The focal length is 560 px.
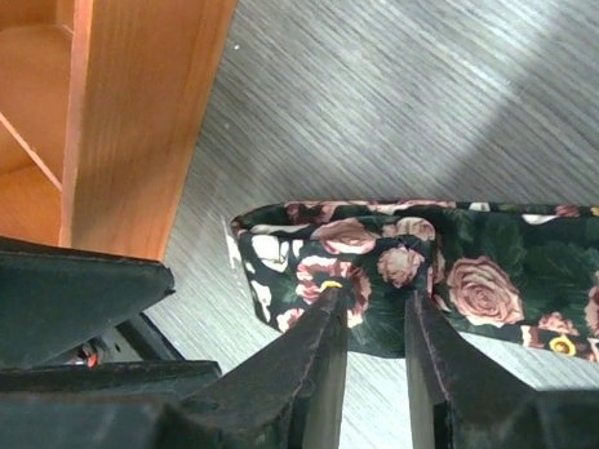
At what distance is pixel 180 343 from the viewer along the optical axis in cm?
30.3

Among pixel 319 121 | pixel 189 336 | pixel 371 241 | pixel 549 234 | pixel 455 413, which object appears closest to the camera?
pixel 455 413

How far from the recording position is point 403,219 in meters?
0.150

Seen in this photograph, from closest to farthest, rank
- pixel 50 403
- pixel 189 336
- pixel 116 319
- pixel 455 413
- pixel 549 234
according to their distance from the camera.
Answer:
pixel 50 403
pixel 455 413
pixel 549 234
pixel 116 319
pixel 189 336

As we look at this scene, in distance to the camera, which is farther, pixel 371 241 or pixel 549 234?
pixel 371 241

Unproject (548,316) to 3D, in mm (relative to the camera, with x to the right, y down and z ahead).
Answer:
(61, 23, 130)

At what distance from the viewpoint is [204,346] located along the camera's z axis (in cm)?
28.6

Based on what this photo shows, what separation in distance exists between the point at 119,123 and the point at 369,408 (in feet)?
0.444

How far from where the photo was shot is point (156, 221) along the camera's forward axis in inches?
9.75

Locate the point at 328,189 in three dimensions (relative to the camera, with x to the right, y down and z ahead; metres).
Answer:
(0.010, -0.012, 0.183)

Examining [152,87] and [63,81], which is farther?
[63,81]

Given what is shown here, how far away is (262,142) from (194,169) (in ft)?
0.151

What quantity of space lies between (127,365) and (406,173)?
9.3 cm

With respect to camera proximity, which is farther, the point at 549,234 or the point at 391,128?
the point at 391,128

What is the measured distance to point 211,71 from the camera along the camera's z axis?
0.197 meters

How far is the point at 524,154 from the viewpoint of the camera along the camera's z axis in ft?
0.430

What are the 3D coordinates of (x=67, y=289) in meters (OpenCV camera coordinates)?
(-0.074, 0.021, 0.194)

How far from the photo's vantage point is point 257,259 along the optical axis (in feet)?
0.570

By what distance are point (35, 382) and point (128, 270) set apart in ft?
0.209

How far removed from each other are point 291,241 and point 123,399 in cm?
12.5

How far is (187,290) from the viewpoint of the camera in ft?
0.904

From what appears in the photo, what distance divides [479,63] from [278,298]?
3.52 inches

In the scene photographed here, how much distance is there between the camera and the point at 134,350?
0.320 metres
